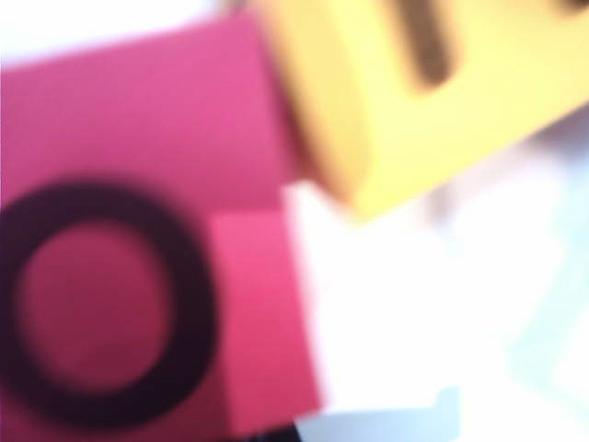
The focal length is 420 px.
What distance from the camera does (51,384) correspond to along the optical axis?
5.0 centimetres

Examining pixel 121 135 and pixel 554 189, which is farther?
pixel 554 189

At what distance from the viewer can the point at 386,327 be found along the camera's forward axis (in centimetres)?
11.2

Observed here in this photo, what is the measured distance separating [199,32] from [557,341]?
0.124 m

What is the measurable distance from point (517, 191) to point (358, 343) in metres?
0.057

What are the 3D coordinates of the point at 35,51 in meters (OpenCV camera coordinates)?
(-0.056, -0.036, 0.088)

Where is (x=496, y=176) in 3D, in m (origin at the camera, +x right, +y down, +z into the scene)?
(0.050, -0.012, 0.107)

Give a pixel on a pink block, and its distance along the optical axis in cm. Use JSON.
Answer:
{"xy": [137, 266], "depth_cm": 4.9}

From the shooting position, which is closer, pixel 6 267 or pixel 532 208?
pixel 6 267

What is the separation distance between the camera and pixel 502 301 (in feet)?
0.377

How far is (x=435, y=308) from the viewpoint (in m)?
0.113

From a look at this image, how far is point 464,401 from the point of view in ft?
0.393

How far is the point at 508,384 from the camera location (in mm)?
120

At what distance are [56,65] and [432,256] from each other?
3.63 inches

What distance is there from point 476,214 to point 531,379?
54 millimetres

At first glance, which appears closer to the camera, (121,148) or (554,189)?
(121,148)

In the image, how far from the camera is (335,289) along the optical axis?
108 mm

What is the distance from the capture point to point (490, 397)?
0.121m
